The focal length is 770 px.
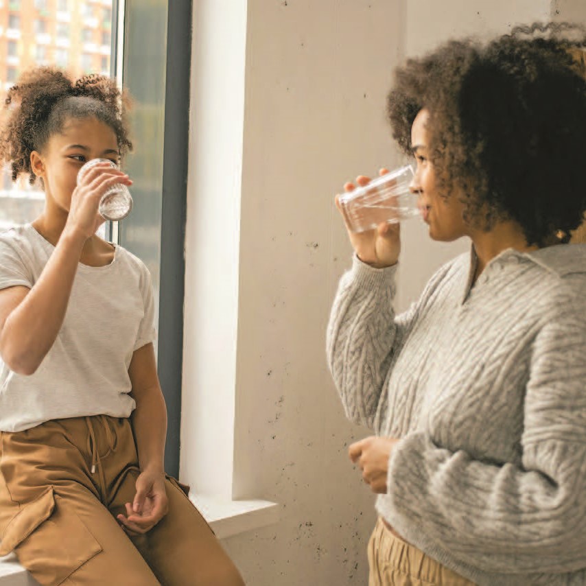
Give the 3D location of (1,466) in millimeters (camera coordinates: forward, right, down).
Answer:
(1278, -483, 288)

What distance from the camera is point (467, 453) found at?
103 centimetres

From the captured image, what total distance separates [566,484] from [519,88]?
524 millimetres

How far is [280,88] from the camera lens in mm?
1875

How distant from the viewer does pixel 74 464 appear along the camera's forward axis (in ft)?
4.28

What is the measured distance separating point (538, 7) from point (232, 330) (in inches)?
49.5

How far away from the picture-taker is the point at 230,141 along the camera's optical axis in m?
1.83

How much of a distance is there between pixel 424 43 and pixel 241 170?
30.8 inches

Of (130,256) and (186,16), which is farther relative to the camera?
(186,16)

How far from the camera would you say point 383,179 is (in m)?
1.21

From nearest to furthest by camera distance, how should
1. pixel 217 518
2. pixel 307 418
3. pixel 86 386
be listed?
pixel 86 386 → pixel 217 518 → pixel 307 418

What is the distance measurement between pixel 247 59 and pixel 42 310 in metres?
0.87

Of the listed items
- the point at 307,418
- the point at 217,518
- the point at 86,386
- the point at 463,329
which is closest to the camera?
the point at 463,329

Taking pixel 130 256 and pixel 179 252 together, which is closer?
pixel 130 256

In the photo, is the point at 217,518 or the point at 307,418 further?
the point at 307,418

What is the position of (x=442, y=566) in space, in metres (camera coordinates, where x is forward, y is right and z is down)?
(1.07, 0.21, 0.38)

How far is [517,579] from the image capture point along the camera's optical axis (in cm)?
104

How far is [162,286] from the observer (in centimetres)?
190

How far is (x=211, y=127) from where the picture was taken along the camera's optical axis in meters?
1.87

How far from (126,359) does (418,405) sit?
62 cm

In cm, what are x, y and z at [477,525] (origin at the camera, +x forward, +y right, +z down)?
(97, 23, 29)

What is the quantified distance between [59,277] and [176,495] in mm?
475

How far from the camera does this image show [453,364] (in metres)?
1.07
